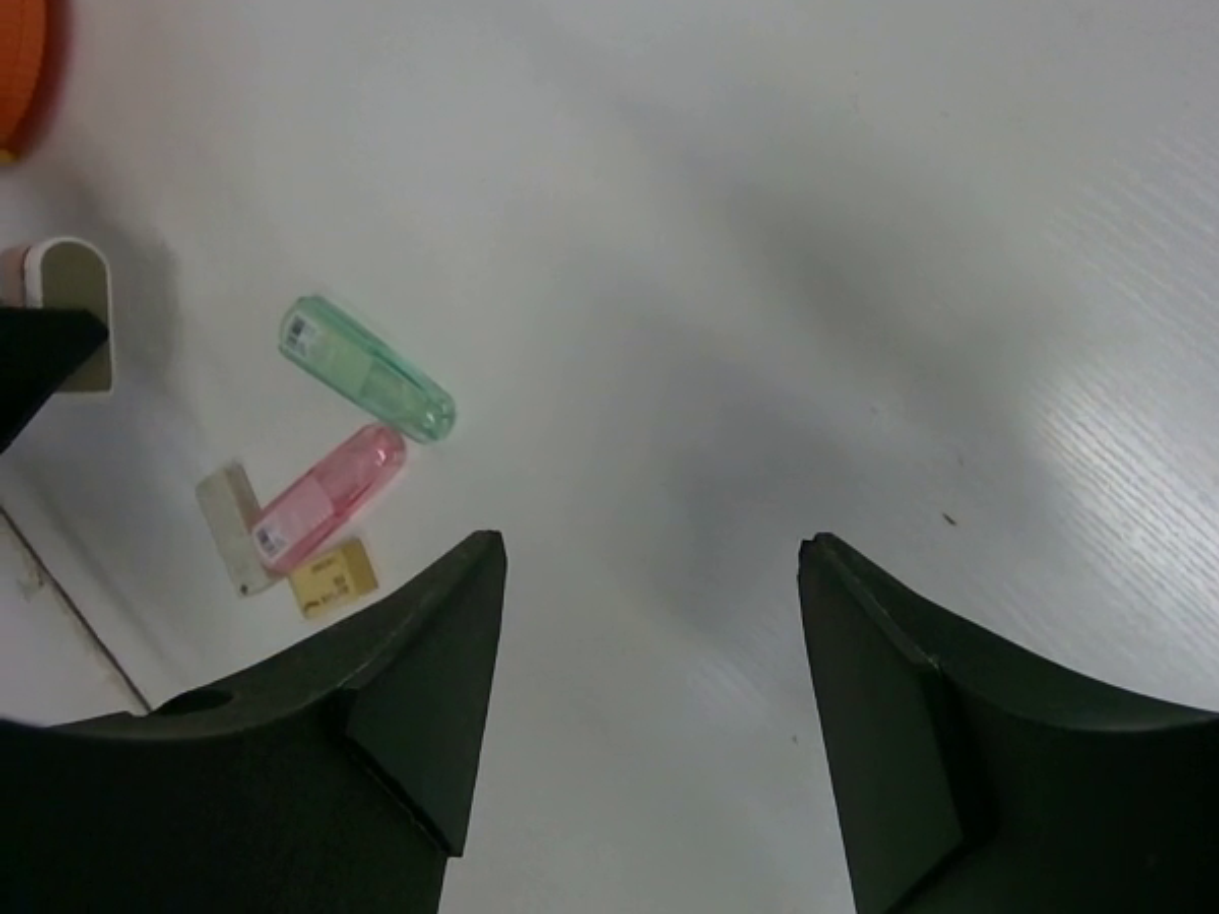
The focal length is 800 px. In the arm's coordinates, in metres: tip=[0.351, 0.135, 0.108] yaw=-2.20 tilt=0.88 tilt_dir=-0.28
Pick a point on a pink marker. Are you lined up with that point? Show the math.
Pink marker: at (332, 492)
Spot straight below the gripper: (792, 485)
Gap right in the image ~ -0.185 m
Gap up in the image ~ -0.008 m
Image right, in the arm's axes = (cos(yaw), sin(yaw)) = (cos(-2.20), sin(-2.20)) = (-0.589, -0.808)
Image up, in the arm's axes = (-sin(yaw), cos(yaw)) = (0.808, -0.589)
Move = gap right * image right + gap up * image up = -0.185 * (-0.589, -0.808) + (-0.008) * (0.808, -0.589) = (0.103, 0.154) m
New position = tip + move = (0.351, 0.135) + (0.103, 0.154) = (0.454, 0.289) m
Distance to move = sqrt(0.103**2 + 0.154**2) = 0.185 m
Lined up (within 0.02 m)? 0.185 >= 0.02, so no
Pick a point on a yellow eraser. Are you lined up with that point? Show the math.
Yellow eraser: at (336, 577)
Spot straight below the gripper: (792, 485)
Gap right in the image ~ -0.184 m
Gap up in the image ~ -0.043 m
Image right, in the arm's axes = (cos(yaw), sin(yaw)) = (cos(-2.20), sin(-2.20)) = (-0.589, -0.808)
Image up, in the arm's axes = (-sin(yaw), cos(yaw)) = (0.808, -0.589)
Move = gap right * image right + gap up * image up = -0.184 * (-0.589, -0.808) + (-0.043) * (0.808, -0.589) = (0.074, 0.174) m
New position = tip + move = (0.351, 0.135) + (0.074, 0.174) = (0.425, 0.309) m
Distance to move = sqrt(0.074**2 + 0.174**2) = 0.189 m
Lined up (within 0.02 m)? 0.189 >= 0.02, so no
